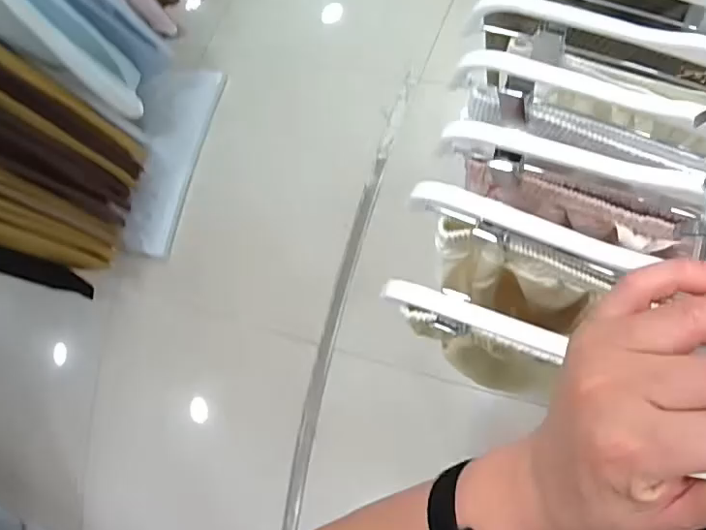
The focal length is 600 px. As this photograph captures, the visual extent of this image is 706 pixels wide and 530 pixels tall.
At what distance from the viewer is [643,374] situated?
19.4 cm

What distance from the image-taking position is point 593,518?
20.1 centimetres

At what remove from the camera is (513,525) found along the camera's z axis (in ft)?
0.830

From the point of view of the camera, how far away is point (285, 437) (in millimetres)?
1569

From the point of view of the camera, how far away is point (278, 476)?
1.520 meters
